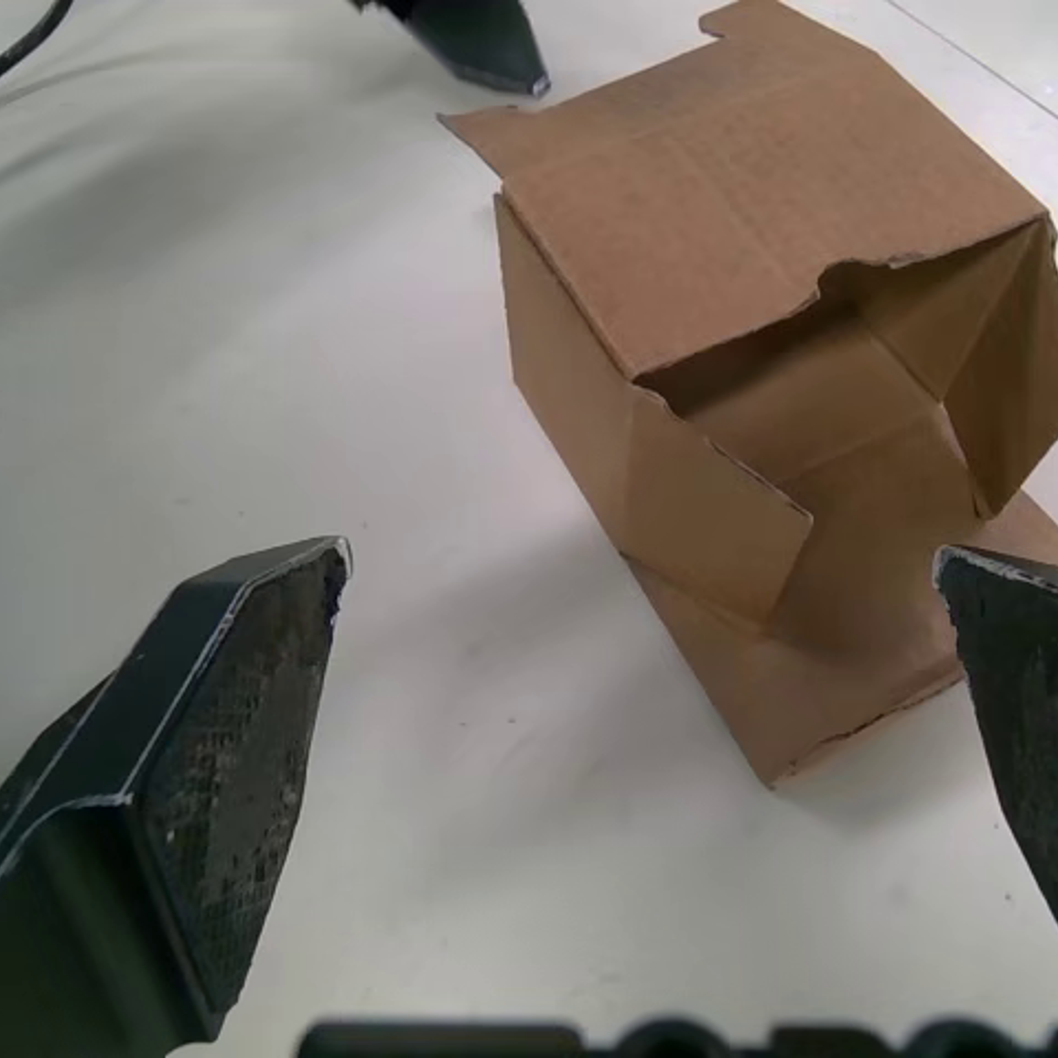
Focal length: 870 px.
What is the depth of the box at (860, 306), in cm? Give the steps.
Real size ≈ 11.3 cm
Edges: (574, 474), (1039, 203)
Apparent size = √((1039 − 574)² + (474 − 203)²) = 538 px
Depth = focal length × real size ÷ apparent size = 870 × 11.3 ÷ 538 = 18.3 cm
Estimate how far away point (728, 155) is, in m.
0.189
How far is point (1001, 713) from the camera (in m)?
0.088
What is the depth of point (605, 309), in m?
0.167
